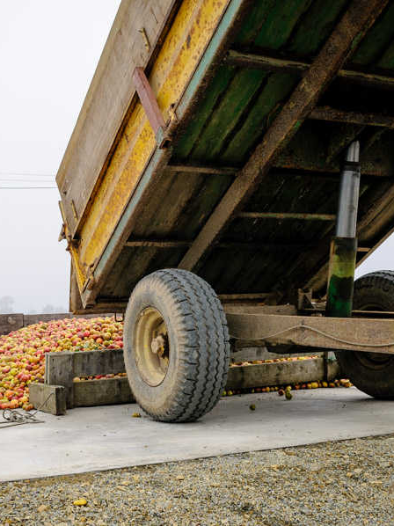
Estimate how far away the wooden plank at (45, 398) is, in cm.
489.5
